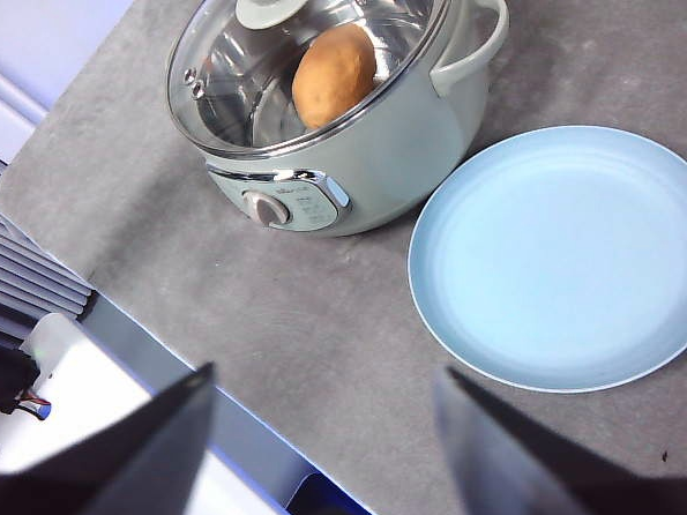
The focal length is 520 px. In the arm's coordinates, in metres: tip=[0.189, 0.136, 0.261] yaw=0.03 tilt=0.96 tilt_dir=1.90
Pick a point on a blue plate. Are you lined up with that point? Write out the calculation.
Blue plate: at (554, 260)
Going straight down, the gripper lands at: (474, 500)
Offset right in the image ≈ 0.080 m
Offset up in the image ≈ 0.155 m
Image right, in the arm's axes = (cos(yaw), sin(yaw)) = (cos(0.03), sin(0.03)) = (1.000, 0.030)
Image up, in the arm's axes = (-sin(yaw), cos(yaw)) = (-0.030, 1.000)
Move = offset right * image right + offset up * image up = 0.080 * (1.000, 0.030) + 0.155 * (-0.030, 1.000) = (0.075, 0.157) m
Goal = tip + move = (0.189, 0.136) + (0.075, 0.157) = (0.264, 0.293) m
Length of the move = sqrt(0.075^2 + 0.157^2) = 0.174 m
Lined up (within 0.02 m)? 0.174 >= 0.02, so no
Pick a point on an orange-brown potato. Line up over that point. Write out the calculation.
Orange-brown potato: at (335, 69)
Going straight down, the gripper lands at: (474, 500)
Offset right in the image ≈ -0.051 m
Offset up in the image ≈ 0.305 m
Image right, in the arm's axes = (cos(yaw), sin(yaw)) = (cos(0.03), sin(0.03)) = (1.000, 0.030)
Image up, in the arm's axes = (-sin(yaw), cos(yaw)) = (-0.030, 1.000)
Move = offset right * image right + offset up * image up = -0.051 * (1.000, 0.030) + 0.305 * (-0.030, 1.000) = (-0.060, 0.303) m
Goal = tip + move = (0.189, 0.136) + (-0.060, 0.303) = (0.129, 0.439) m
Length of the move = sqrt((-0.060)^2 + 0.303^2) = 0.309 m
Already lined up (within 0.02 m)? 0.309 >= 0.02, so no
